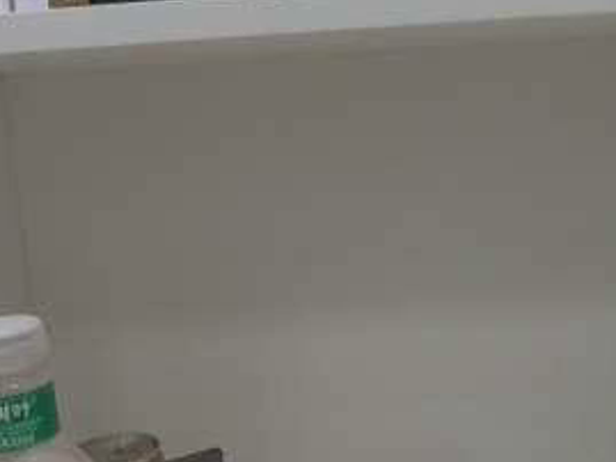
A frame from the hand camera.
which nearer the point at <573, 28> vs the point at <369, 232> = the point at <573, 28>
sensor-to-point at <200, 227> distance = 66 cm
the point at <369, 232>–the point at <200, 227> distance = 12 cm
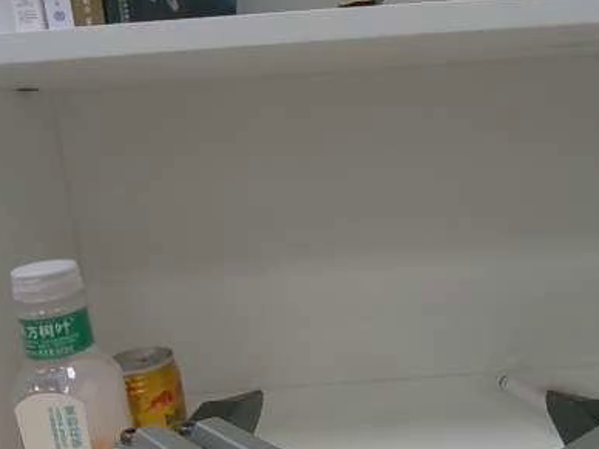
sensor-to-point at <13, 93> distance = 57 cm
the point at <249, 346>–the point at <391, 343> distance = 15 cm
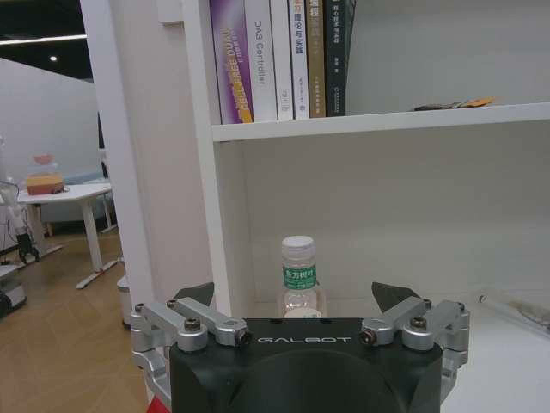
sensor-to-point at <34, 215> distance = 335 cm
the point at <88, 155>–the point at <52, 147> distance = 63 cm
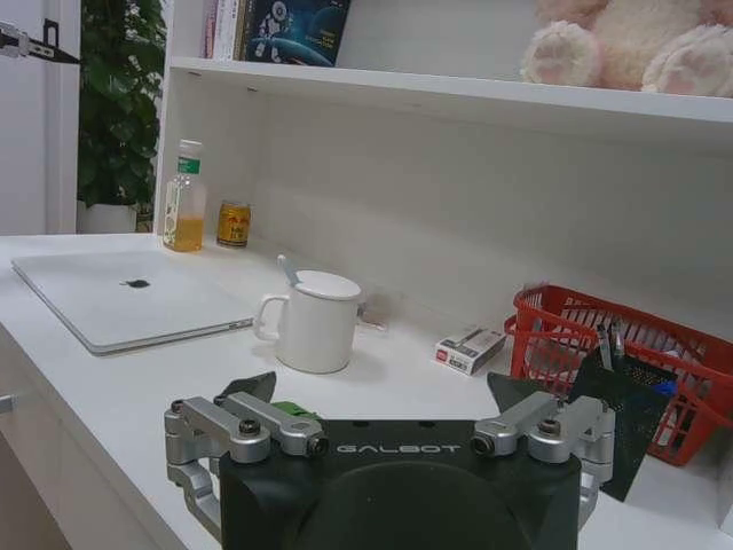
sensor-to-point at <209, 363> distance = 48 cm
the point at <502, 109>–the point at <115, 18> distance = 260 cm
